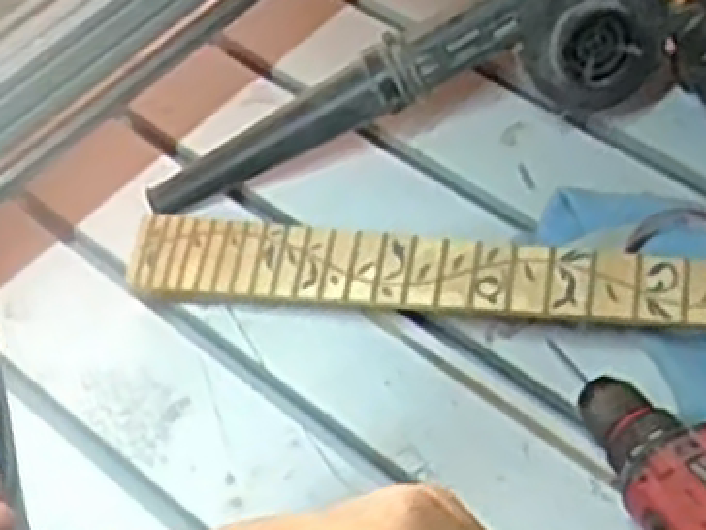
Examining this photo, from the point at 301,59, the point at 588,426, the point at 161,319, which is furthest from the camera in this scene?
the point at 301,59

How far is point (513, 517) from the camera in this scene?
73.2 centimetres

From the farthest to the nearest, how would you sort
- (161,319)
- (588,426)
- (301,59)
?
(301,59) → (161,319) → (588,426)

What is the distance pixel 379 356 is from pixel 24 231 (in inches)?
10.76

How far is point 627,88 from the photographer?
2.855ft

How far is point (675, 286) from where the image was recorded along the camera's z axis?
0.753m

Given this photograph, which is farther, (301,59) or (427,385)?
(301,59)

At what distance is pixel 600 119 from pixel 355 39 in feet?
0.655

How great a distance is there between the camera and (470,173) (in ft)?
2.895

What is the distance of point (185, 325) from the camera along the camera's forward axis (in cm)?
81.7

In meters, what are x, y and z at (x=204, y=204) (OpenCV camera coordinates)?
(-0.104, -0.042, 0.867)

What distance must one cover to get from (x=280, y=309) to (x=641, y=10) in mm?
311

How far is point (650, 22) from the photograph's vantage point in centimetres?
84.1

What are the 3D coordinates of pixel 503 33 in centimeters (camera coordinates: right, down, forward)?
(9.9, -15.2, 83.0)

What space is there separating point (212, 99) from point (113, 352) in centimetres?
22.7

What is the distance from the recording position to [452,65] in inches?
32.98

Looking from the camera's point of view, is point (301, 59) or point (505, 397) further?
point (301, 59)

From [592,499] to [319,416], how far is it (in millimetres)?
173

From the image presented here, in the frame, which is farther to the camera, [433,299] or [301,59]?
[301,59]

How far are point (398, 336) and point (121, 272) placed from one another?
0.199 metres

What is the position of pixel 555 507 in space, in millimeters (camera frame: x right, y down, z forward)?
(120, 144, 736)

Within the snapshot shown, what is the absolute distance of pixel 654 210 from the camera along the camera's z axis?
81.3 cm

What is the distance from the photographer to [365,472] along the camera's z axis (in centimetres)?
74.6
